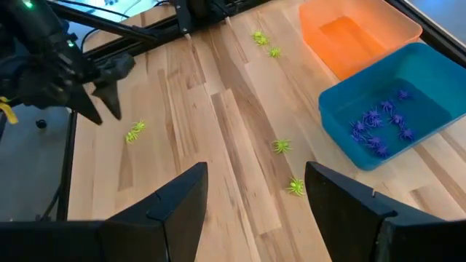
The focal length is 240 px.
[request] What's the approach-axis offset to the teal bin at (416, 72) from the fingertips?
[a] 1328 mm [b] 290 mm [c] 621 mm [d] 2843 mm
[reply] [b] 290 mm
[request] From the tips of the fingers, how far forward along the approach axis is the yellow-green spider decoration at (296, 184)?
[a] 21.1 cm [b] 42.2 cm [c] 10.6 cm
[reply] [a] 21.1 cm
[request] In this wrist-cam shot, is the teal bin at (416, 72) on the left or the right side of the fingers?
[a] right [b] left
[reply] [a] right
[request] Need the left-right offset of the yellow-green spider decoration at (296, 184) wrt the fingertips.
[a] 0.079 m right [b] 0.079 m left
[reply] [a] 0.079 m right
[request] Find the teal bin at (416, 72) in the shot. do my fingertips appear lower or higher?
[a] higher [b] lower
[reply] [b] lower
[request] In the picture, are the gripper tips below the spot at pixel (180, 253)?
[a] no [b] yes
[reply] [a] no
